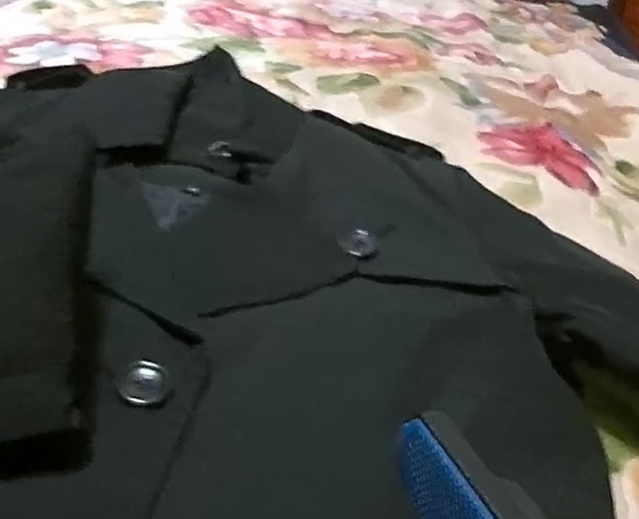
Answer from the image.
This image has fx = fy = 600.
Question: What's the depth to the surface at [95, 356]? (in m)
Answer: 0.247

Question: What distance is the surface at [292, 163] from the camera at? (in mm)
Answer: 409

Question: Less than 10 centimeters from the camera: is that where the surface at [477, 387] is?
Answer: No

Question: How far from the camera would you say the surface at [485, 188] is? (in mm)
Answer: 428

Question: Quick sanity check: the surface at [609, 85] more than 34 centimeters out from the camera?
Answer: Yes

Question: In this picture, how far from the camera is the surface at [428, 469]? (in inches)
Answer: 4.2

